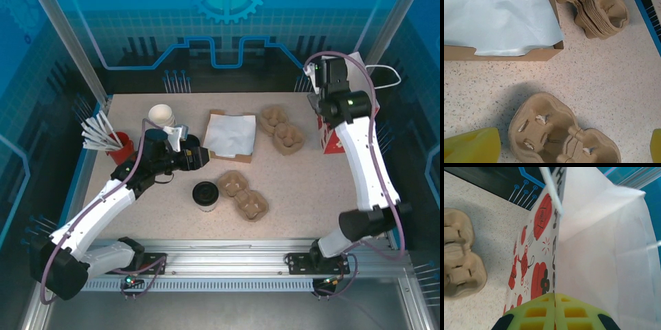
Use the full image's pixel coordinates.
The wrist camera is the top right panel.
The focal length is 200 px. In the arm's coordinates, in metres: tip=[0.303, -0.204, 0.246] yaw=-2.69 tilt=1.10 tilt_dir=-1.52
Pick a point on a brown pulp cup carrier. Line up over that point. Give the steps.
Brown pulp cup carrier: at (561, 140)
Going straight down, the gripper lands at: (466, 157)
Error right in the image ≈ 0.126 m
Error up in the image ≈ 0.030 m
Image right, in the arm's axes = (cos(yaw), sin(yaw)) = (cos(-2.69), sin(-2.69)) = (-0.900, -0.436)
Image up, in the arm's axes = (-sin(yaw), cos(yaw)) = (0.436, -0.900)
Move = error right × image right + error up × image up = 0.126 × (-0.900, -0.436) + 0.030 × (0.436, -0.900) = (-0.100, -0.082) m
Goal = tip + move = (0.303, -0.204) + (-0.100, -0.082) = (0.203, -0.286) m
Distance to move = √((-0.100)² + (-0.082)²) = 0.129 m
Lined up before moving (within 0.02 m)? 0.129 ≥ 0.02, so no
